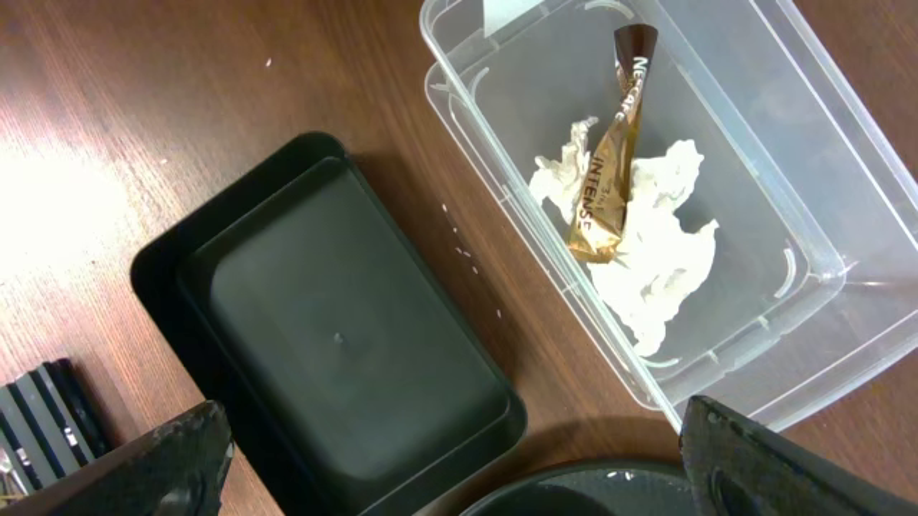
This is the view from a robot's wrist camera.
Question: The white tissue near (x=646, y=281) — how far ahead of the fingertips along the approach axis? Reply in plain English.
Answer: The fingertips would draw even with the white tissue near (x=646, y=281) after a forward move of 0.228 meters.

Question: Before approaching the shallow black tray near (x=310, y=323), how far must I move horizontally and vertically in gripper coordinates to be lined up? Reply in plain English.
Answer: To line the gripper up with the shallow black tray near (x=310, y=323) in its own frame, it should move 0.119 meters to the left and 0.137 meters down.

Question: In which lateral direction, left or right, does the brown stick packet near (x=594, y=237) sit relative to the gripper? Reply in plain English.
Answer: To center on the brown stick packet near (x=594, y=237), the arm must translate right.

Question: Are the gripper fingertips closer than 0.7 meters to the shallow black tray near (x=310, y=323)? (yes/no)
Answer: yes

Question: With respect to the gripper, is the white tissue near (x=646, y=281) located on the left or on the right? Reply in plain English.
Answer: Relative to the gripper, the white tissue near (x=646, y=281) is on the right.

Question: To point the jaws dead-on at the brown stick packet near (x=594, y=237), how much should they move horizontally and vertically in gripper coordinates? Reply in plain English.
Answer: The in-plane displacement from the gripper axis to the brown stick packet near (x=594, y=237) amounts to 0.096 meters to the right and 0.061 meters down.

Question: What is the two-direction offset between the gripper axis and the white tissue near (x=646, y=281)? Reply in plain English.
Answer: The sideways and vertical offset from the gripper's axis to the white tissue near (x=646, y=281) is 0.136 meters to the right and 0.093 meters down.

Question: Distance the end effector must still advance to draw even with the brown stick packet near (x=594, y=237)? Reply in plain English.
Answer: Projected onto the approach axis, the distance from the fingertips to the brown stick packet near (x=594, y=237) comes to 0.237 meters.

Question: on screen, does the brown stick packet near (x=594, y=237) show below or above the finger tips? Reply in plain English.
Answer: In the image, the brown stick packet near (x=594, y=237) is above the finger tips.

